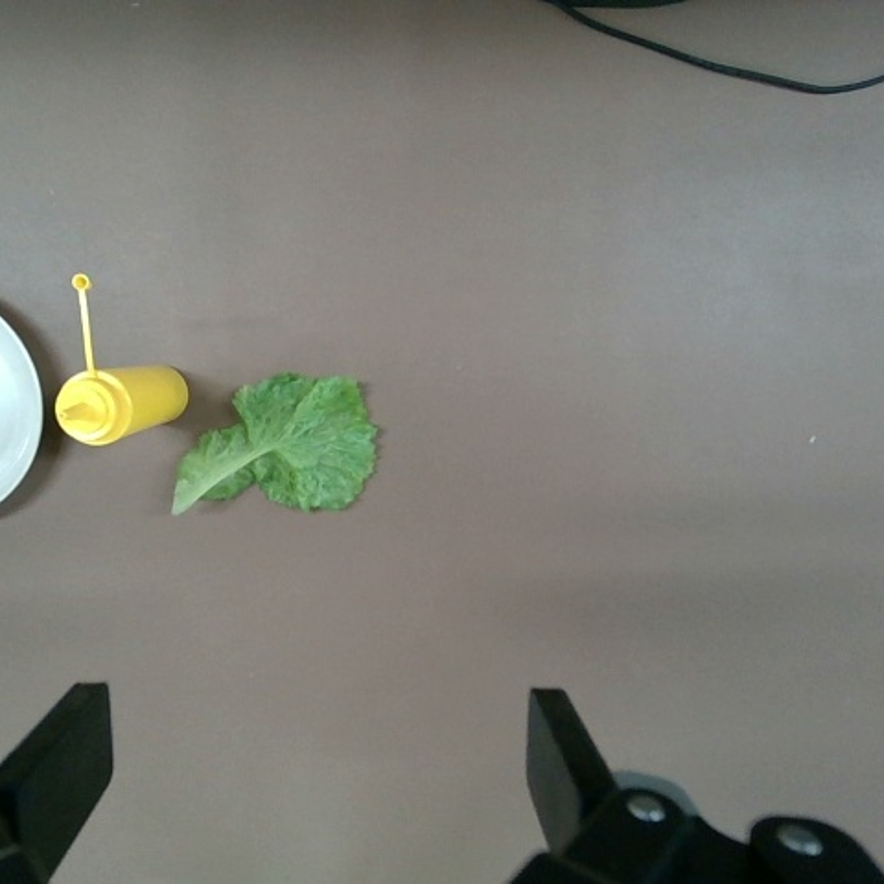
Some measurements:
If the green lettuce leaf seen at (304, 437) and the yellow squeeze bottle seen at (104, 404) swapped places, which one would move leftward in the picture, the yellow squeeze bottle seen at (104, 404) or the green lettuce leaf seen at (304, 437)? the green lettuce leaf
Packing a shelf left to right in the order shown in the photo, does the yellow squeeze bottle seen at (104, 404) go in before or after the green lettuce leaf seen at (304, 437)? before
